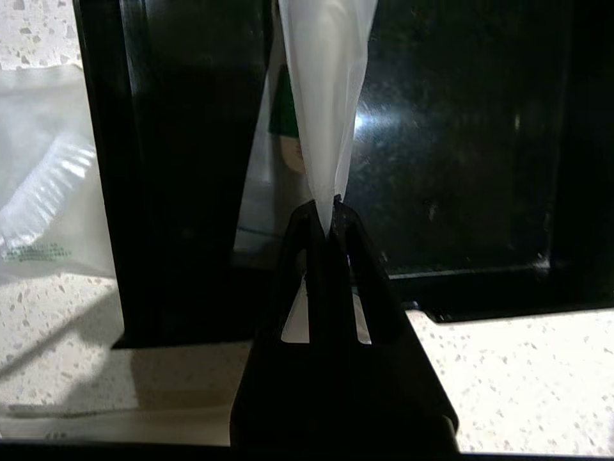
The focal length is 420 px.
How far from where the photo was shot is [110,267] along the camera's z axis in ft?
0.613

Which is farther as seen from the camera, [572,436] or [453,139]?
[572,436]

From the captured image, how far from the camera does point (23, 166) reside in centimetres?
17.3

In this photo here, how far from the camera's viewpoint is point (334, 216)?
0.118 meters

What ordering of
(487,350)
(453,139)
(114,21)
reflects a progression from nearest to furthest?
(114,21) < (453,139) < (487,350)

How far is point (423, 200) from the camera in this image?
198 millimetres

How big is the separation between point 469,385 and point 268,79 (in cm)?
18.6

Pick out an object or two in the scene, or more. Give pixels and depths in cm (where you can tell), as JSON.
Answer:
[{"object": "clear sachet", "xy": [25, 179]}, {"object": "box floor", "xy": [455, 159], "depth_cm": 19.5}]

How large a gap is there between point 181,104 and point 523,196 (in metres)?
0.163

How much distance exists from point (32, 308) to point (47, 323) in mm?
10

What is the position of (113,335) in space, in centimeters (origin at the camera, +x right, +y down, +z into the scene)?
(-9.6, 5.2, 20.0)

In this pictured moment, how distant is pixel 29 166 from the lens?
17.3 centimetres

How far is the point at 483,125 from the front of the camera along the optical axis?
0.192 meters

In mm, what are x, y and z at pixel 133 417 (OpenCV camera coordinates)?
(-87, 95, 204)

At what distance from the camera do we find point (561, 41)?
0.611 feet

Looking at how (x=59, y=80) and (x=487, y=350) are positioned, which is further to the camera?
(x=487, y=350)

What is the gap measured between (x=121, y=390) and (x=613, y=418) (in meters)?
0.270

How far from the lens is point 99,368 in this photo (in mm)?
202
